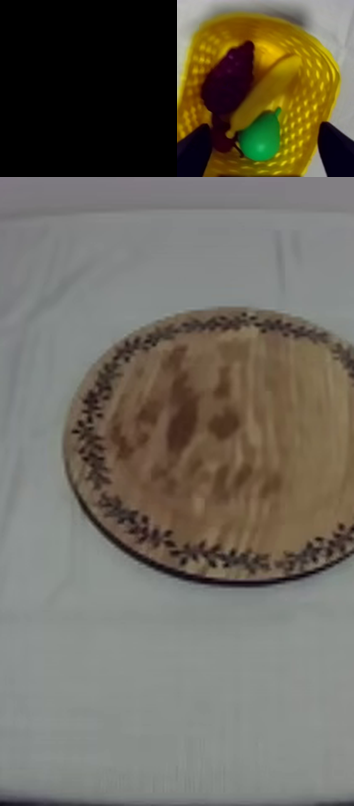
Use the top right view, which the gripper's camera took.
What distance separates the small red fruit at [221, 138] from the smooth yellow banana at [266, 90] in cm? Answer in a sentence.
The 3D distance between the small red fruit at [221, 138] and the smooth yellow banana at [266, 90] comes to 9.6 centimeters.
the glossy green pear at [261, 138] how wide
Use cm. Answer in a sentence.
To fit around the glossy green pear at [261, 138], the fingers should spread 6.1 centimeters.
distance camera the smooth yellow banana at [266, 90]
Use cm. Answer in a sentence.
The picture puts the smooth yellow banana at [266, 90] at a depth of 26.3 centimeters.
